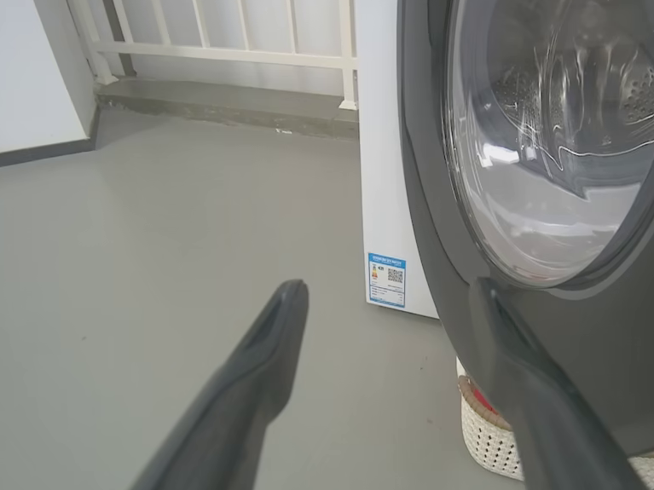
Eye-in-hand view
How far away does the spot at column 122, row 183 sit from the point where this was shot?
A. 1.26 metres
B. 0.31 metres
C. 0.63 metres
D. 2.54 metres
A.
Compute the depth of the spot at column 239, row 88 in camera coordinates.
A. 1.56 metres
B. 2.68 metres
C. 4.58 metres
A.
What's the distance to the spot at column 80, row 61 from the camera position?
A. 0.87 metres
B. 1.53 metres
B.
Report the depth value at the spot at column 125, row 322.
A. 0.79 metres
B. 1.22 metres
A.
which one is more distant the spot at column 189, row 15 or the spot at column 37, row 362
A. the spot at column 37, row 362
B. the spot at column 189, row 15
B.
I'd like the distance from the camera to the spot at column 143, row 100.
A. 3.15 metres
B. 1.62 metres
B.
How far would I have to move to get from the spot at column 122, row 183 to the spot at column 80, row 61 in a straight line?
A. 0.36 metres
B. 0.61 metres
B.
